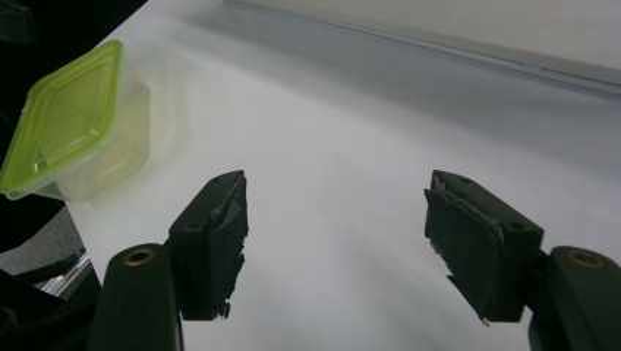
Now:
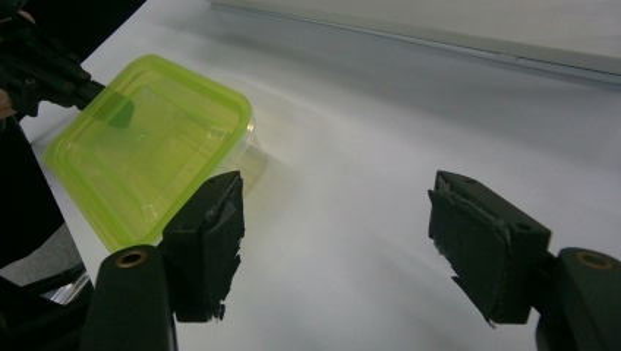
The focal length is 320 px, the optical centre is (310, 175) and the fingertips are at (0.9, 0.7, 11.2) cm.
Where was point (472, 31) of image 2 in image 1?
[496, 40]
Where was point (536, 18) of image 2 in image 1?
[563, 30]
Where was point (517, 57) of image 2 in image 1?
[541, 69]
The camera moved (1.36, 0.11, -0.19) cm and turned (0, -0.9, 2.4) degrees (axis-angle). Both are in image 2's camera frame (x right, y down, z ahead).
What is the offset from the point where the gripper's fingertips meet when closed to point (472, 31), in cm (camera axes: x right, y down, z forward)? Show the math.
Same point in image 1: (496, 40)
Lens distortion: small
Corrected for the turn = (496, 40) rotated by (0, 0.9, -2.4) degrees = (497, 31)
Parallax in x = 497 - 472 = 25 px
Pixels from centre = 497 - 310 = 187 px
Depth = (focal length * move right - pixels from centre * move ahead) / parallax = (320 * 1.36 - 187 * (-0.19)) / 25 = (435.2 - (-35.53)) / 25 = 470.73 / 25 = 18.8 cm
Right of the camera ~ 9.7 cm
Down from the camera ~ -8.6 cm
From the fingertips = (right, down, depth) - fingertips = (9.7, -8.6, 18.8) - (0.9, 0.7, 11.2) = (8.8, -9.3, 7.6) cm
Between the fingers? no
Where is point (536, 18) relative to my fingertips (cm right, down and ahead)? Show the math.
Same point in image 1: (563, 30)
Lens distortion: small
Corrected for the turn = (563, 30) rotated by (0, 0.9, -2.4) degrees = (565, 17)
Parallax in x = 565 - 536 = 29 px
Pixels from centre = 565 - 310 = 255 px
Depth = (focal length * move right - pixels from centre * move ahead) / parallax = (320 * 1.36 - 255 * (-0.19)) / 29 = (435.2 - (-48.45)) / 29 = 483.65 / 29 = 16.7 cm
Right of the camera ~ 12.0 cm
Down from the camera ~ -8.3 cm
From the fingertips = (right, down, depth) - fingertips = (12.0, -8.3, 16.7) - (0.9, 0.7, 11.2) = (11.1, -9.0, 5.5) cm
Between the fingers? no
